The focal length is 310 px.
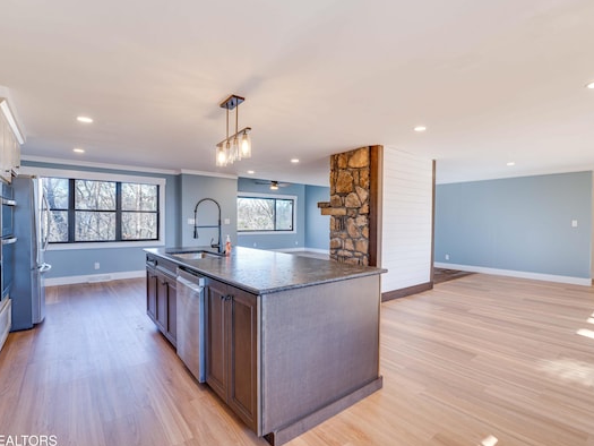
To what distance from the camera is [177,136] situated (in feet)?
13.5

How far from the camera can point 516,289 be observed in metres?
5.54

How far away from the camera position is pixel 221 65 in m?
2.20

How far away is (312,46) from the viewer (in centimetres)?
191

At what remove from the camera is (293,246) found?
35.6 feet

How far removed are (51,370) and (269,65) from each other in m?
3.00

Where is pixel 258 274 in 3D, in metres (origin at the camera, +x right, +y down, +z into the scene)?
(-0.25, 0.35, 2.15)

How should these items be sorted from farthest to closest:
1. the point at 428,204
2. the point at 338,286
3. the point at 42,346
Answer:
the point at 428,204
the point at 42,346
the point at 338,286

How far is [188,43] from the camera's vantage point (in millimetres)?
1945

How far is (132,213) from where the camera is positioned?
679 cm

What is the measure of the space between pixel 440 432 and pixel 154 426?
5.66 feet

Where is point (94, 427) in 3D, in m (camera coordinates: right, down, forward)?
(-1.21, 1.23, 1.98)

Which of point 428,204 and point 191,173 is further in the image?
point 191,173

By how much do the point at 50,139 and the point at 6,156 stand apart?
59.6 inches

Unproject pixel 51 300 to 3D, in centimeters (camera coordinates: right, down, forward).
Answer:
(-370, 117, 501)

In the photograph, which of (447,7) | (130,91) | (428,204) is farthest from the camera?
(428,204)

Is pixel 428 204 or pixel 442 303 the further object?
pixel 428 204

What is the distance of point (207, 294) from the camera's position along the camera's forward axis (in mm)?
2280

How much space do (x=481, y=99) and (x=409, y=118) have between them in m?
0.74

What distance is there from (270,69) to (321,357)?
6.48ft

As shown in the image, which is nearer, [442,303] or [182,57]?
[182,57]

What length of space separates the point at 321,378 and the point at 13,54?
2.90m

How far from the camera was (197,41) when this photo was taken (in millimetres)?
1915
